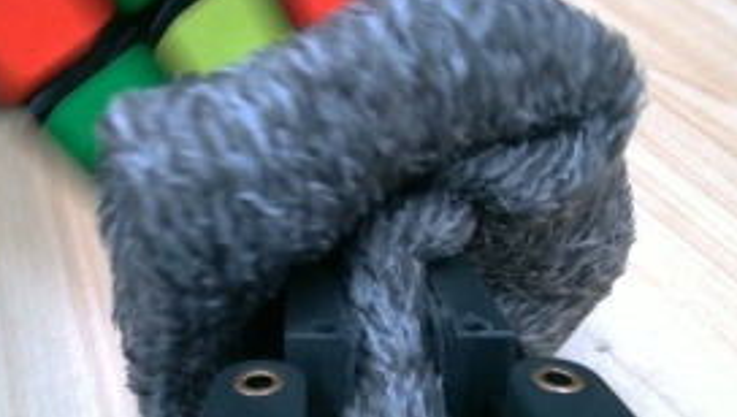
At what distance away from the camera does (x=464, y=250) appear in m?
0.10

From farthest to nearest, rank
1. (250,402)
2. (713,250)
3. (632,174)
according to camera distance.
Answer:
1. (632,174)
2. (713,250)
3. (250,402)

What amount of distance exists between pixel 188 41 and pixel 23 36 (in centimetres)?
2.9

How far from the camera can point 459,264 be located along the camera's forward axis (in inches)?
3.49

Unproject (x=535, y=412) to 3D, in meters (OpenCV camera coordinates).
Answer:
(0.018, 0.022, 0.063)

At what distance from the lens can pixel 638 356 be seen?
188 millimetres

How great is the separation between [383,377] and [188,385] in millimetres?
30

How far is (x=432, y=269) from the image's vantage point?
3.44 inches

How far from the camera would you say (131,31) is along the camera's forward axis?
0.11m

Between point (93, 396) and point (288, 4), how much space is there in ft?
0.45

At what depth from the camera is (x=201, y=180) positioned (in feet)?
0.24

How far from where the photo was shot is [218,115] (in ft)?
0.25

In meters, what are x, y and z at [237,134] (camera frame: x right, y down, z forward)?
(-0.017, -0.009, 0.075)

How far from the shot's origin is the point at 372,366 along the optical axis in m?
0.07

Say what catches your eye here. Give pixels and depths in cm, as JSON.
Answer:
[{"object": "bunched grey fuzzy cloth", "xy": [372, 174], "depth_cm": 7.9}]

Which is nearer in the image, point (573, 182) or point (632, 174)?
point (573, 182)

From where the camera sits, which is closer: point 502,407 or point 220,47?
point 502,407

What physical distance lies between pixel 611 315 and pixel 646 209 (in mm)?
50
